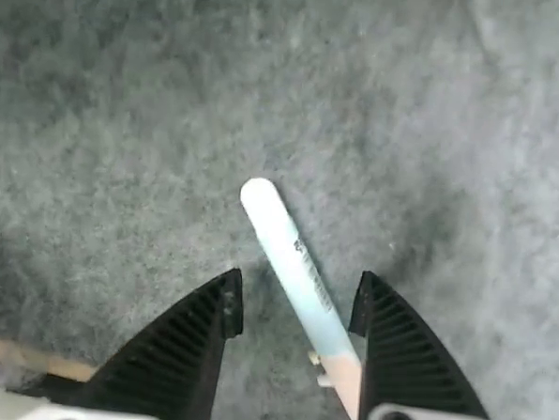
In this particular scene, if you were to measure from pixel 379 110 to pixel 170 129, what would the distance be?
6.2 cm

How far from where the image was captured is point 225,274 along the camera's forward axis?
125 mm

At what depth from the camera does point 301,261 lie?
0.130 meters

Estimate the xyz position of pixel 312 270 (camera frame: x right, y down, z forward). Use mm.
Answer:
(10, 19, 133)

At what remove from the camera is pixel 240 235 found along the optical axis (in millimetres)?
135

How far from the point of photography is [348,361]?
14.0 cm

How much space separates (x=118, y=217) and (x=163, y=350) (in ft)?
0.161

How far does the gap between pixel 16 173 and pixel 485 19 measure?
14.3 cm

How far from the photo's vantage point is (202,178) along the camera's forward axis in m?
0.128

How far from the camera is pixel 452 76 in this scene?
5.01 inches

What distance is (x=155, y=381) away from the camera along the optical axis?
89mm

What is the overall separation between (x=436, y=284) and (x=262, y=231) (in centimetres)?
6.5

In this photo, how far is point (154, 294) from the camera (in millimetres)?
137

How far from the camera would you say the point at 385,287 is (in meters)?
0.118

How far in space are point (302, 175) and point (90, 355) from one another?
9.3 cm

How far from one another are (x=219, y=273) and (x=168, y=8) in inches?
3.10

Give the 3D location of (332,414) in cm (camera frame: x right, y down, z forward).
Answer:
(2.0, 7.6, 15.6)

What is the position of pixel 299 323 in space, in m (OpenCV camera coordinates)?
(0.007, 0.039, 0.145)
